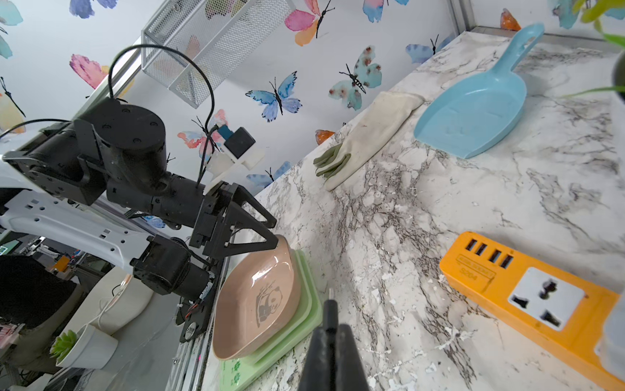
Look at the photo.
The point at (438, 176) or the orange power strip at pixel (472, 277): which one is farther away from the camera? Looks like the point at (438, 176).
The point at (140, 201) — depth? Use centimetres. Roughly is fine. Around 28 cm.
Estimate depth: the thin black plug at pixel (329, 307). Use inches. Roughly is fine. About 4 in from the camera.
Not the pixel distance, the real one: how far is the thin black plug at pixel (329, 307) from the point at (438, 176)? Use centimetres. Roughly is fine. Looks like 31 cm.
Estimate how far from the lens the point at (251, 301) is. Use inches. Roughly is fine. It's about 15 in away.
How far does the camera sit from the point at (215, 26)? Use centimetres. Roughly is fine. 54 cm, roughly.
